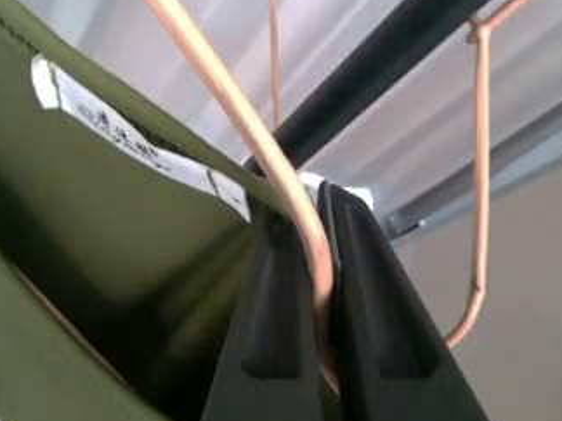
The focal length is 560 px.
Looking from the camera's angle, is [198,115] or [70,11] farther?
[198,115]

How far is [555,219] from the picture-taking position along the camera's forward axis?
1.217 metres

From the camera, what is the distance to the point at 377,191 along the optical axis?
1.701 meters

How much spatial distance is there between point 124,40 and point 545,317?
1.019m

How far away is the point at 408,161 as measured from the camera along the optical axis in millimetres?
1598

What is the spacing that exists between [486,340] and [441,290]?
0.163m

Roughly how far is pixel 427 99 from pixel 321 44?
1.166ft

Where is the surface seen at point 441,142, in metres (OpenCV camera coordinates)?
(0.436, -0.183, 1.543)

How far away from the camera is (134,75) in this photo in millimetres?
1183

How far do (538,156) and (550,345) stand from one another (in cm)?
43.9

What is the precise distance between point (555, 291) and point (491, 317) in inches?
5.84

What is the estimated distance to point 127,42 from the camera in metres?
1.099

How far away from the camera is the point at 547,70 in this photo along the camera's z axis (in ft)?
4.321

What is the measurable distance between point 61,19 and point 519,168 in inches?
41.21

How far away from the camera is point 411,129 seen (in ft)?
4.895

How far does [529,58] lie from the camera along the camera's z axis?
130.2 cm

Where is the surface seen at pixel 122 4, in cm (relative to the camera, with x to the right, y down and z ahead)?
(-27.9, -36.7, 100.6)

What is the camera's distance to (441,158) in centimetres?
158.3

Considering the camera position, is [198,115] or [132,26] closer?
[132,26]

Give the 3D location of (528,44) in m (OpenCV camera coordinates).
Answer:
(0.549, -0.369, 1.270)
